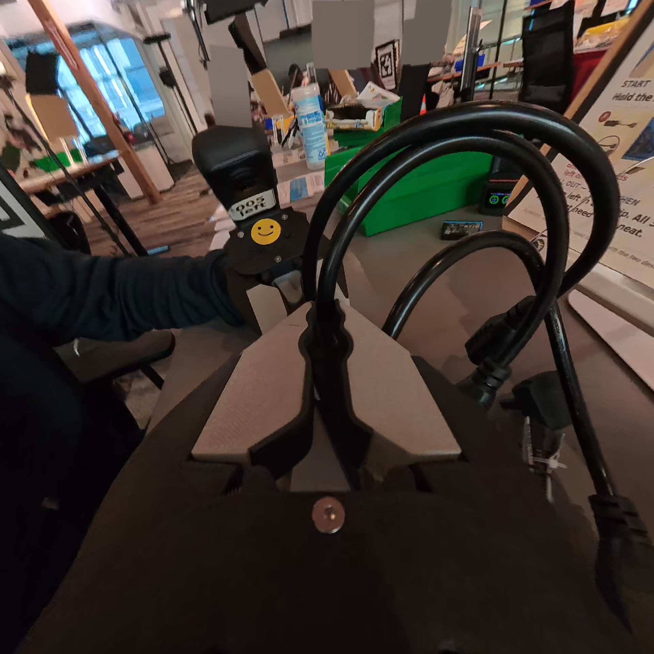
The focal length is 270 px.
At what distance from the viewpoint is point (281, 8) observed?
4765mm

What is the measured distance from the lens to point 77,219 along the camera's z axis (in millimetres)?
1753

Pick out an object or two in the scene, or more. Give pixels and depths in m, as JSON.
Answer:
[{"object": "instruction board", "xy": [632, 174], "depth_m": 0.175}]

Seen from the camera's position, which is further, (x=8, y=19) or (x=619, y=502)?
(x=8, y=19)

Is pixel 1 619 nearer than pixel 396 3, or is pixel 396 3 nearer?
pixel 1 619

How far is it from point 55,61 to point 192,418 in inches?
110.62

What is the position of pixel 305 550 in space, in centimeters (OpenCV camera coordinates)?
(-0.4, 3.7, 4.5)

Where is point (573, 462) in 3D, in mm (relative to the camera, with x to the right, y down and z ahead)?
(162, 89, 180)

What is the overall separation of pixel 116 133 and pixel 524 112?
18.200ft

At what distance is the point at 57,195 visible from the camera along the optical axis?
171.7cm

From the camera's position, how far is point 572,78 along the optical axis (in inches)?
64.83

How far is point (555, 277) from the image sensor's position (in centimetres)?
13.8

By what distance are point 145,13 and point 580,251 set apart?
7119 millimetres

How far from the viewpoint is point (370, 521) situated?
0.160ft

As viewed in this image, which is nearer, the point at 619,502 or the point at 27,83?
the point at 619,502

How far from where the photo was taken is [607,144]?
191 mm

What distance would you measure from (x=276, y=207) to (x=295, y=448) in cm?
22.1

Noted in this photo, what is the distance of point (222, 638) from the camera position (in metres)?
0.037
